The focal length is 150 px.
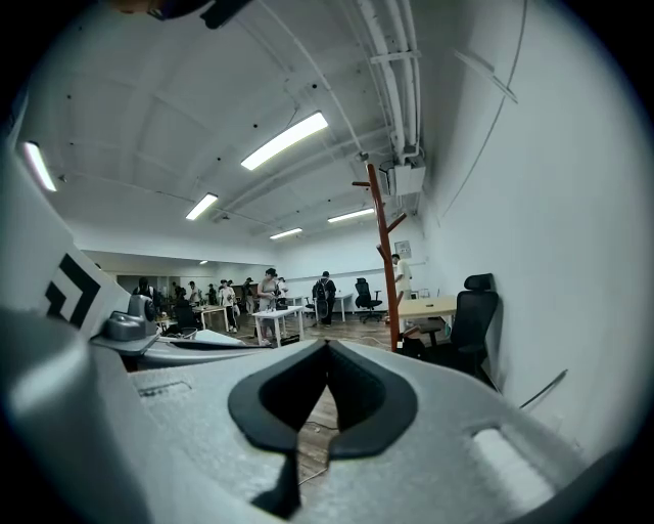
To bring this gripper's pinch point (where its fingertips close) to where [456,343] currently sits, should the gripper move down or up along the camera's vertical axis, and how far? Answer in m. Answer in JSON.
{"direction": "down", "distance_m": 0.765}

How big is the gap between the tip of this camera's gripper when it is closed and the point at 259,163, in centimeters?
229.6

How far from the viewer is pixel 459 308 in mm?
1322

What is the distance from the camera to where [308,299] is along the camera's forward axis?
5.707 meters

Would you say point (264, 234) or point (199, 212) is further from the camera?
point (264, 234)

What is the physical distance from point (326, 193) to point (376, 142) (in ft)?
5.957

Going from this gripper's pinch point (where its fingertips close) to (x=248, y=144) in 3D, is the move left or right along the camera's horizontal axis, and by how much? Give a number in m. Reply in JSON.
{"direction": "left", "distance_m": 1.400}

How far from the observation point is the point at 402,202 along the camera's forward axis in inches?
153.55

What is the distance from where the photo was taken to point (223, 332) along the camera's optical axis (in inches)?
150.04

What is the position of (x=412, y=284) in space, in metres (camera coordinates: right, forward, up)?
(2.621, 4.523, -0.654)

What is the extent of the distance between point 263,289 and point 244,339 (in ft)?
5.103

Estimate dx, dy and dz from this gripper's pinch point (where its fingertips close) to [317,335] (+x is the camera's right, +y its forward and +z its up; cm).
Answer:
(-29.0, 344.8, -169.7)

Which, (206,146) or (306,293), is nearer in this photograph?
(206,146)

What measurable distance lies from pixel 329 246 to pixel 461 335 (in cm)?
479.5

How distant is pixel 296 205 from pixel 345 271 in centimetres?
272.5

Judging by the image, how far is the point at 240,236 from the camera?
16.149ft

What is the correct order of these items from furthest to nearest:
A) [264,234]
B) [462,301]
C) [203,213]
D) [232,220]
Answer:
1. [264,234]
2. [232,220]
3. [203,213]
4. [462,301]

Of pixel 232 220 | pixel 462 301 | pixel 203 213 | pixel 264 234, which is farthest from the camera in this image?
pixel 264 234

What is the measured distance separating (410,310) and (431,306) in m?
0.321

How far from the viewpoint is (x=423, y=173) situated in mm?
2211

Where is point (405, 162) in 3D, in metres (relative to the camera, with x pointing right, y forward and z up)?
(1.225, 2.092, 1.639)

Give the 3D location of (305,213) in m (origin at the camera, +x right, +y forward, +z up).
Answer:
(-0.767, 4.672, 1.566)

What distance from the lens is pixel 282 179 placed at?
2986mm

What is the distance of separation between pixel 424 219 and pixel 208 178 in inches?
213.66

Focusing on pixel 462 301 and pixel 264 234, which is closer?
pixel 462 301

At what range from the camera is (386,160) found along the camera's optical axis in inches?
104.10

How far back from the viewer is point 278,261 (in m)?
6.204
